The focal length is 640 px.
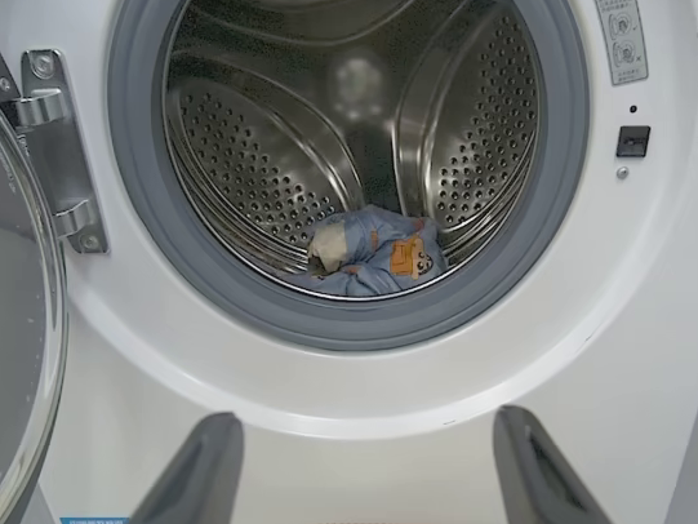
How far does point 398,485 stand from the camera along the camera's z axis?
0.553 m

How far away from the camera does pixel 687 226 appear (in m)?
0.451

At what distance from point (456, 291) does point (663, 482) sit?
0.901 ft

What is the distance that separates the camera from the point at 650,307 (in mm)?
477

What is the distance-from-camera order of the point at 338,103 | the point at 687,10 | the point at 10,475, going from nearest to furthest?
the point at 10,475 → the point at 687,10 → the point at 338,103

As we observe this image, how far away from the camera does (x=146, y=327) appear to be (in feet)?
1.679

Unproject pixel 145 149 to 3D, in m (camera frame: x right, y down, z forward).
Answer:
(-0.141, -0.078, 0.457)

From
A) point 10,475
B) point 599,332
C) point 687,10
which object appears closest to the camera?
point 10,475

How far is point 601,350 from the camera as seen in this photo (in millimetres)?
492

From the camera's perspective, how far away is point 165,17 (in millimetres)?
422

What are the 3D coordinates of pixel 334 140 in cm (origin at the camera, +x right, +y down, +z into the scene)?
(-1.5, -14.3, 76.4)

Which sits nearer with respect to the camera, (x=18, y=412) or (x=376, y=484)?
(x=18, y=412)

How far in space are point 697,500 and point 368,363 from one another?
49.4 cm

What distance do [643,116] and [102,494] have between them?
54.0 cm

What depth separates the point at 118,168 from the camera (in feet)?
1.519

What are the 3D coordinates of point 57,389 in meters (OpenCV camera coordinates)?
(-0.146, 0.064, 0.320)

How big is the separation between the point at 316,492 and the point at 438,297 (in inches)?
8.28

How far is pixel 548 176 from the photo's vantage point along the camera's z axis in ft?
1.512

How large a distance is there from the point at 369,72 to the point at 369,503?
467 mm

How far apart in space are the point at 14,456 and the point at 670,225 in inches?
17.28

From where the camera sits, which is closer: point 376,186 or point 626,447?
point 626,447

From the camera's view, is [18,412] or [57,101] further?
[57,101]

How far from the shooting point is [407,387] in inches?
20.94
